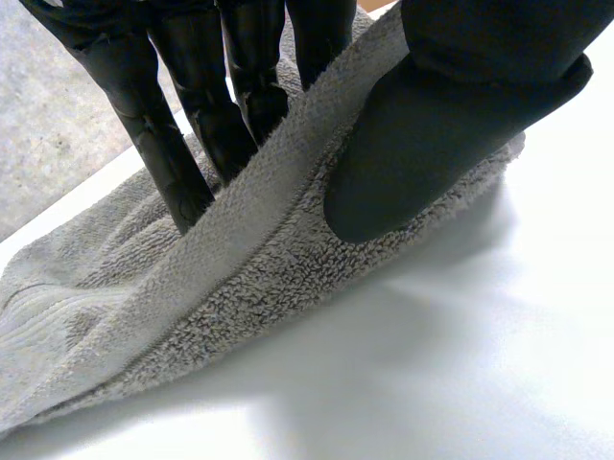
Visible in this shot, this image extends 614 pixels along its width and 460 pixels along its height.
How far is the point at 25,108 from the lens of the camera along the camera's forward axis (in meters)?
0.652

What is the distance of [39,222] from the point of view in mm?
629

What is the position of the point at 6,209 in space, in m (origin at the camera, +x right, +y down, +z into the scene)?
(-0.509, -0.040, 0.629)

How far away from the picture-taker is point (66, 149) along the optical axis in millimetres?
700

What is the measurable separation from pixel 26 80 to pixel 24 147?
119 millimetres

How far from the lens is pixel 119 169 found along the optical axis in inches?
26.91

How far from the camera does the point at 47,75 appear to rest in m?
0.679

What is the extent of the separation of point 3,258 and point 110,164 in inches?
10.08

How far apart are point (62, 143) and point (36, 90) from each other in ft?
0.315

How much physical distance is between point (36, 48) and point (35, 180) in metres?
0.238

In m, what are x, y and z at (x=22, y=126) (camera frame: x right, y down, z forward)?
(-0.496, -0.187, 0.649)

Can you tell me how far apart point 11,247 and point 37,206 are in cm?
10.5

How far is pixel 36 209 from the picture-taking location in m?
0.662

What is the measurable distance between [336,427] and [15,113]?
782 mm

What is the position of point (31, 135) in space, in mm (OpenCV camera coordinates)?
(-487, -172, 657)

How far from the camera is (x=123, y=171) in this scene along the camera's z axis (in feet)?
2.167

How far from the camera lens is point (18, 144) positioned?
64.4 centimetres

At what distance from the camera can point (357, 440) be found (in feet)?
0.353
